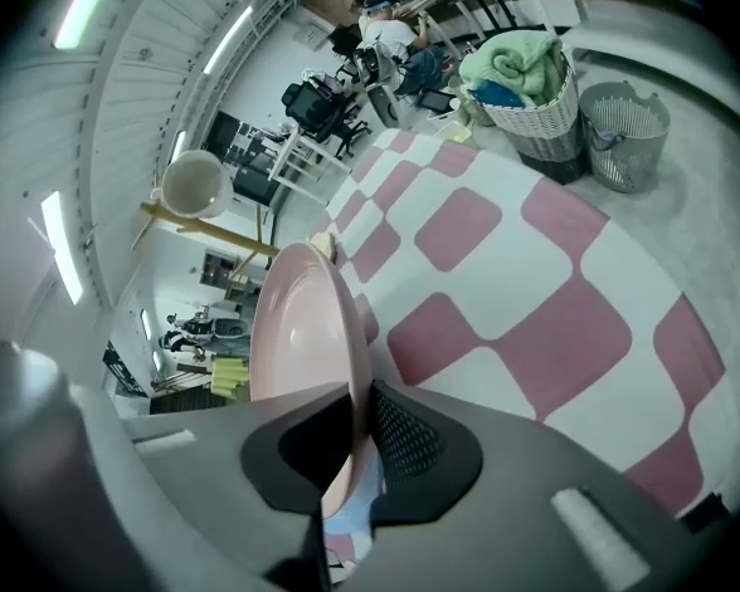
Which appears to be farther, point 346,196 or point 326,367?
point 346,196

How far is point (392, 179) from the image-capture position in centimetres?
26.7

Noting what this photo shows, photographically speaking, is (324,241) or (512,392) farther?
(324,241)

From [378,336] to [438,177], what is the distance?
0.20m

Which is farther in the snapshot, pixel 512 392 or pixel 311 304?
pixel 311 304

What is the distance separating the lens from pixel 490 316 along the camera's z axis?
0.445ft

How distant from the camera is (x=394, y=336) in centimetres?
20.2

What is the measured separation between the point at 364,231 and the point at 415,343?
0.626 feet

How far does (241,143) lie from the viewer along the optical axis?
3.34 m

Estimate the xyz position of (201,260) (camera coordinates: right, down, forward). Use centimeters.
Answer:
(-318.5, -64.5, 287.5)

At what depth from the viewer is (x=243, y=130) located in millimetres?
3140

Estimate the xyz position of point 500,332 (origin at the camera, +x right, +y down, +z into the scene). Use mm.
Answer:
(99, 28, 127)

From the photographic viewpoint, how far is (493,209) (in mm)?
145

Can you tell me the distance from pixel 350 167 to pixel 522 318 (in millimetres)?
2479

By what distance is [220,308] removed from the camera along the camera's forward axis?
11.836 feet

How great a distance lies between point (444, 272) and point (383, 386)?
0.407ft

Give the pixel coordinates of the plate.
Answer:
(295, 341)

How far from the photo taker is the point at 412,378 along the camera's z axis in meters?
0.17
